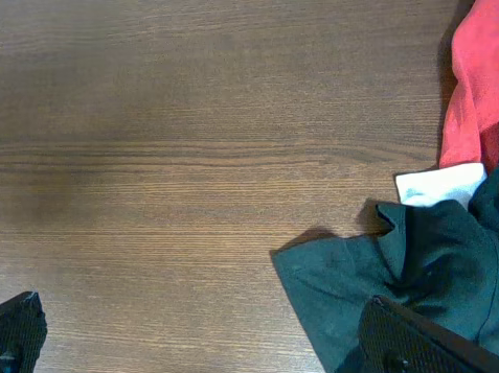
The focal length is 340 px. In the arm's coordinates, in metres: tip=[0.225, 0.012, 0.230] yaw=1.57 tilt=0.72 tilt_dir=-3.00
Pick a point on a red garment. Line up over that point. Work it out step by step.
Red garment: pixel (496, 36)
Going straight down, the gripper lands at: (233, 293)
Offset right in the picture ≈ 0.278 m
Offset up in the picture ≈ 0.259 m
Picture right, in the arm's axes = (cos(yaw), sin(yaw)) = (cos(1.57), sin(1.57)) = (0.001, 1.000)
Picture up, in the arm's axes = (-sin(yaw), cos(yaw)) = (-1.000, 0.001)
Move = offset right × picture right + offset up × picture up = 0.278 × (0.001, 1.000) + 0.259 × (-1.000, 0.001) = (-0.259, 0.278) m
New position = tip + move = (0.225, 0.012) + (-0.259, 0.278) = (-0.034, 0.290) m
Distance to move = √((-0.259)² + 0.278²) = 0.380 m
Lined up to begin with (within 0.02 m)? 0.380 ≥ 0.02, so no
